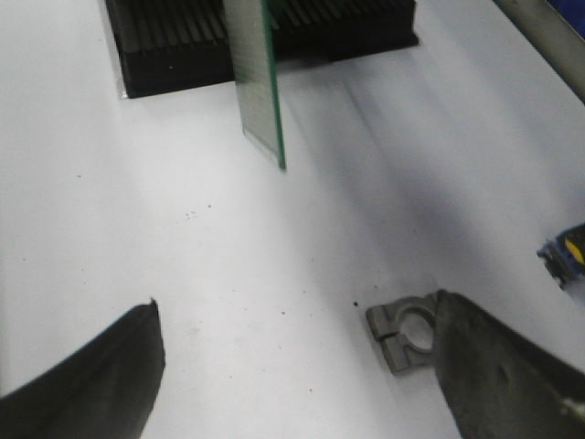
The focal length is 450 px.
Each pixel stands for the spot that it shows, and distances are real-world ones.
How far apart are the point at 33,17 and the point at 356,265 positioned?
1.149ft

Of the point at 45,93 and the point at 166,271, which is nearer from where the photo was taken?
the point at 166,271

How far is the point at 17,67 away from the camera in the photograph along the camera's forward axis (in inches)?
14.42

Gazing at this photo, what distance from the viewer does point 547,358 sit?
0.082m

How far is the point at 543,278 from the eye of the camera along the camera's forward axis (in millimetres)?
319

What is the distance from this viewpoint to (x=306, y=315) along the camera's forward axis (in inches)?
11.37

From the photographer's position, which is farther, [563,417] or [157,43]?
[157,43]

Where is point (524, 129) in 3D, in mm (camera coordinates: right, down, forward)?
(200, -68, 388)

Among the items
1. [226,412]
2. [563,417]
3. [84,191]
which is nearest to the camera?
[563,417]

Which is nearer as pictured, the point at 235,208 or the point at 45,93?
the point at 235,208

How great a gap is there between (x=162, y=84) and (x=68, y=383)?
1.065ft

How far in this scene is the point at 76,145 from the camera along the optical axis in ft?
1.095

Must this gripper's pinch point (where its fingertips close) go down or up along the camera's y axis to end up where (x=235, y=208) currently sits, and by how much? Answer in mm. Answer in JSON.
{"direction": "up", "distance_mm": 32}

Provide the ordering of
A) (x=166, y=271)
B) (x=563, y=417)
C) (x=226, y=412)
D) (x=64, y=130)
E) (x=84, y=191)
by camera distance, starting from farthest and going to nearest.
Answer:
1. (x=64, y=130)
2. (x=84, y=191)
3. (x=166, y=271)
4. (x=226, y=412)
5. (x=563, y=417)

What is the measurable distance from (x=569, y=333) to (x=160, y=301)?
0.268m

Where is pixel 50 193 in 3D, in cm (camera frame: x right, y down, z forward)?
(-16.4, -1.1, 31.2)

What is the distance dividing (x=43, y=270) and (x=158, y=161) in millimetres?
106

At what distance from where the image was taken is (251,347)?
0.275 m

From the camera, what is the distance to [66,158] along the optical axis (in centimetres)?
32.8

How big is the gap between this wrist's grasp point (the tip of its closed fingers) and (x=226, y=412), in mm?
167

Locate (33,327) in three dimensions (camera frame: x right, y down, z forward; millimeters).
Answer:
(-151, 70, 267)

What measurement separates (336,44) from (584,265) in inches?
10.11

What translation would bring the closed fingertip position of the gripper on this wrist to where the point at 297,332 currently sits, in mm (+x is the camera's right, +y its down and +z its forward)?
(2, 45, 166)

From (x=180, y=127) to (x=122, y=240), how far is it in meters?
0.102

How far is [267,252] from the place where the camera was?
30.7 cm

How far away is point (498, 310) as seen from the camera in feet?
0.996

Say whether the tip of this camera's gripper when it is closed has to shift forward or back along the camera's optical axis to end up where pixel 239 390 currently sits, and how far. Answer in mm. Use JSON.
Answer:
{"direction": "forward", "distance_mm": 146}
